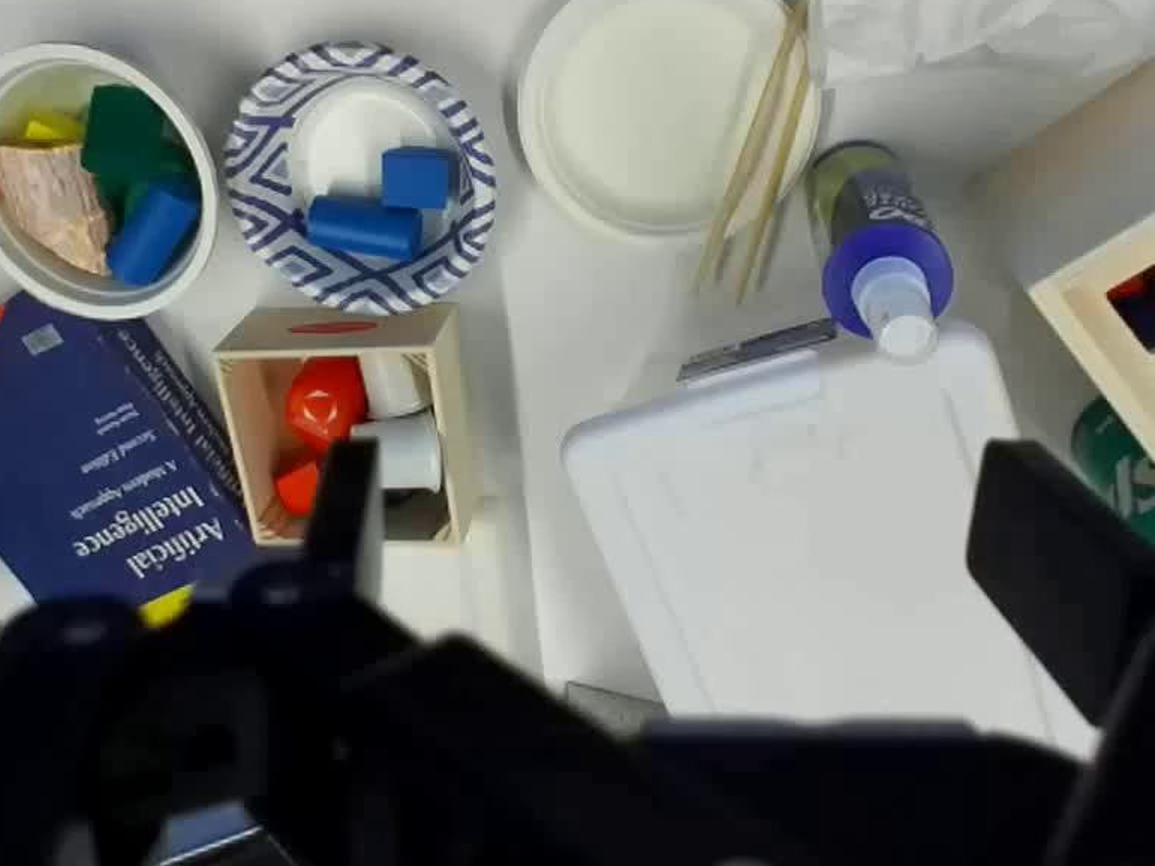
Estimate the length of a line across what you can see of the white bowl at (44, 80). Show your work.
True size ≈ 14.0 cm
Edge pixels: (0, 265), (168, 96)
Apparent size = √((168 - 0)² + (265 - 96)²) = 238 px
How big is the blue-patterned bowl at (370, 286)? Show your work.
True size ≈ 15.1 cm
Edge pixels: (252, 89), (474, 264)
Apparent size = √((474 - 252)² + (264 - 89)²) = 283 px
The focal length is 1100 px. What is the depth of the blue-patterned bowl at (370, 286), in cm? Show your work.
Distance from the camera = focal length · true size / apparent size = 1100 · 15.1 / 283 = 58.7 cm
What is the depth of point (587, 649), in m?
0.740
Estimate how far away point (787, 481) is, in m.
0.537
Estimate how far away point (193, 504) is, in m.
0.697
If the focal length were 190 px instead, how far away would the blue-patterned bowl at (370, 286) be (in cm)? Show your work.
Distance from the camera = focal length · true size / apparent size = 190 · 15.1 / 283 = 10.1 cm
